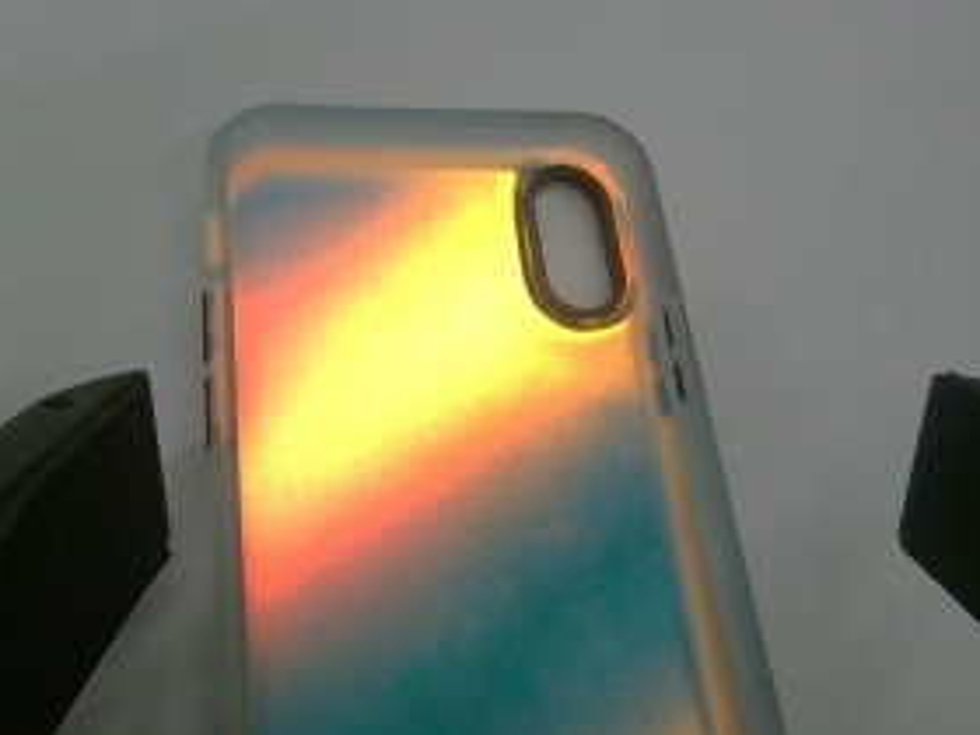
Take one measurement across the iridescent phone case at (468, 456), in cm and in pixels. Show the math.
Real size ≈ 8.0 cm
Opposite edges: (215, 459), (715, 454)
Size in the image = √((715 − 215)² + (459 − 454)²) = 500 px
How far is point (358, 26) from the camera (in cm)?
14.2
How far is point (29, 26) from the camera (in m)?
0.127
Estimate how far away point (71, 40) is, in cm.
12.8
